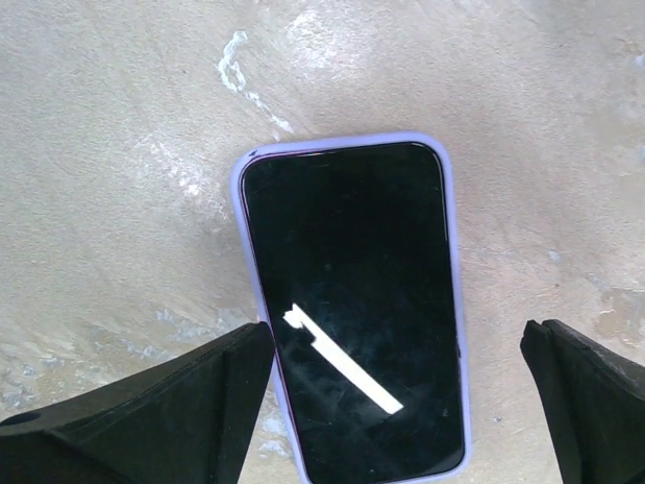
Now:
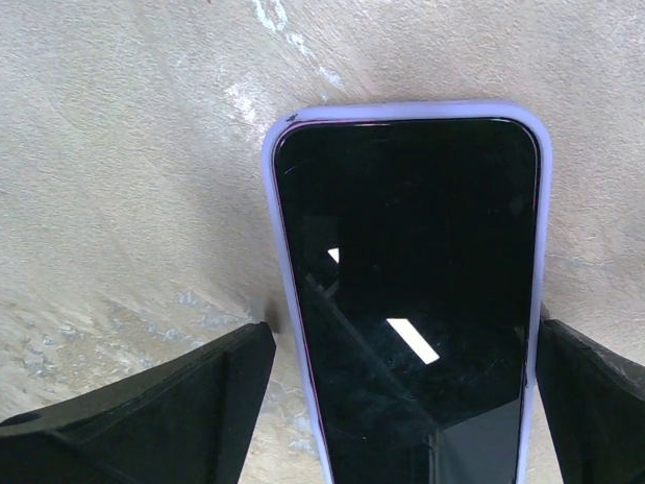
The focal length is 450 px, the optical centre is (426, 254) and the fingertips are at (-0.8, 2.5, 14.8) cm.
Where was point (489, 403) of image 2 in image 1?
[432, 376]
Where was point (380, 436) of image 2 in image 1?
[343, 420]
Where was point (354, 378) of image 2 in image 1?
[316, 367]
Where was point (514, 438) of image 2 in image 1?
[456, 412]
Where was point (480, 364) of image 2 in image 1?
[420, 341]
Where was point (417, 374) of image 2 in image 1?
[369, 357]
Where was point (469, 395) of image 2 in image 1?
[414, 371]
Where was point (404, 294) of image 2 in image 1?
[351, 288]
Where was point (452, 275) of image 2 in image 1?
[388, 269]
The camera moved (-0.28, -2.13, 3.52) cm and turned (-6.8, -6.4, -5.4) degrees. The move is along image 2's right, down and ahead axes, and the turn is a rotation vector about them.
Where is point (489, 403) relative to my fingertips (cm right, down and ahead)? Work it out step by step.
In image 1: (432, 376)
Lens distortion: small
With the camera's turn undone = (432, 376) rotated by (6.8, 6.4, 5.4) degrees = (473, 323)
Shift in y = 323 - 403 = -80 px
Pixels from centre = 323 - 254 = 69 px
Depth = (focal length * move down - pixels from centre * move ahead) / shift = (450 * (-2.13) - 69 * 3.52) / (-80) = (-958.5 - 242.88) / (-80) = -1201.38 / (-80) = 15.0 cm
Right of the camera = (x - centre x) * depth / focal length = (489 - 426) * 15.0 / 450 = 2.1 cm
Down from the camera = (y - centre y) * depth / focal length = (403 - 254) * 15.0 / 450 = 5.0 cm
Offset = (right, down, depth) - fingertips = (2.1, 5.0, 15.0) - (-0.8, 2.5, 14.8) = (2.9, 2.5, 0.2) cm
Would closing now pinch that exact spot? maybe
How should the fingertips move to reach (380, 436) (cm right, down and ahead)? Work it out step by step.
In image 1: (343, 420)
Lens distortion: small
With the camera's turn undone = (343, 420) rotated by (6.8, 6.4, 5.4) degrees = (384, 354)
Shift in y = 354 - 436 = -82 px
Pixels from centre = 354 - 254 = 100 px
Depth = (focal length * move down - pixels from centre * move ahead) / shift = (450 * (-2.13) - 100 * 3.52) / (-82) = (-958.5 - 352) / (-82) = -1310.5 / (-82) = 16.0 cm
Right of the camera = (x - centre x) * depth / focal length = (380 - 426) * 16.0 / 450 = -1.6 cm
Down from the camera = (y - centre y) * depth / focal length = (436 - 254) * 16.0 / 450 = 6.5 cm
Offset = (right, down, depth) - fingertips = (-1.6, 6.5, 16.0) - (-0.8, 2.5, 14.8) = (-0.8, 4.0, 1.2) cm
Would closing now pinch that exact spot? no
